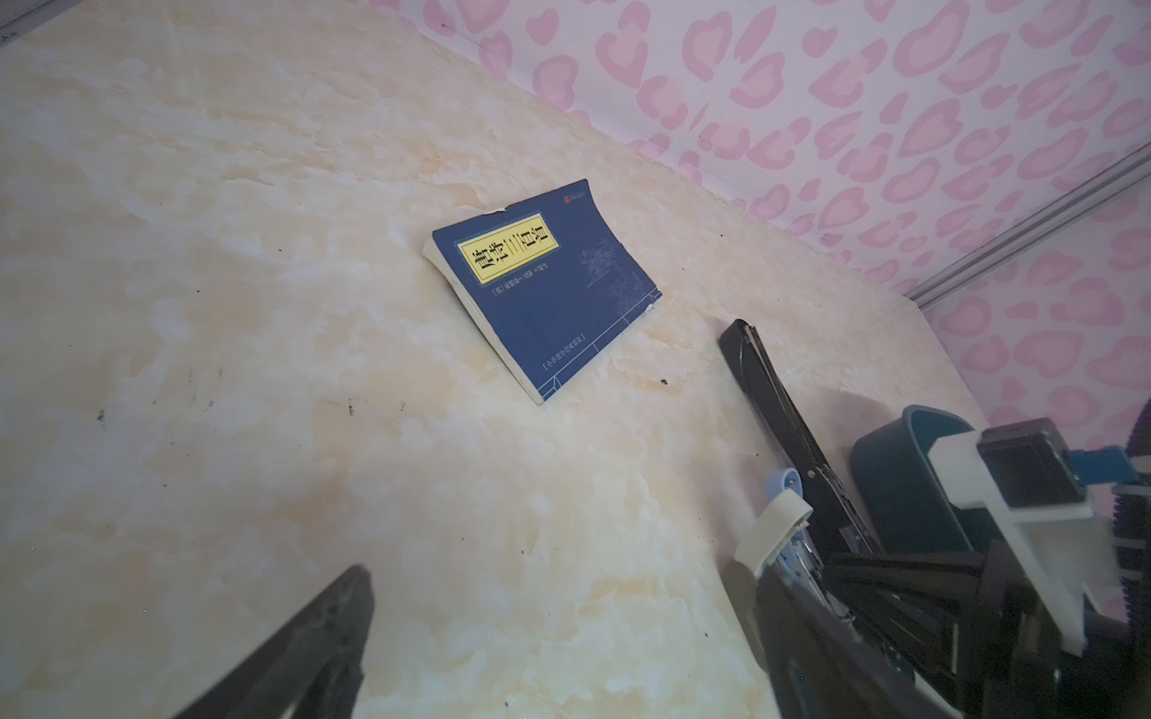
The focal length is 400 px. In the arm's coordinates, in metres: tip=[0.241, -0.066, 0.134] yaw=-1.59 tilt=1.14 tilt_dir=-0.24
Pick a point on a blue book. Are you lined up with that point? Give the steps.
Blue book: pixel (549, 283)
Spot straight below the gripper: (434, 630)
Gap right in the picture ~ 0.046 m
Gap up in the picture ~ 0.216 m
Picture right, in the arm's axes = (cos(yaw), sin(yaw)) = (cos(-1.59), sin(-1.59)) = (-0.019, -1.000)
Picture up, in the arm's axes = (-sin(yaw), cos(yaw)) = (1.000, -0.019)
Move = gap right * picture right + gap up * picture up = 0.046 * (-0.019, -1.000) + 0.216 * (1.000, -0.019) = (0.215, -0.050) m
Target = tip + move = (0.241, -0.066) + (0.215, -0.050) = (0.456, -0.116) m
Distance to move = sqrt(0.215**2 + (-0.050)**2) = 0.221 m
Lined up (within 0.02 m)? 0.221 >= 0.02, so no
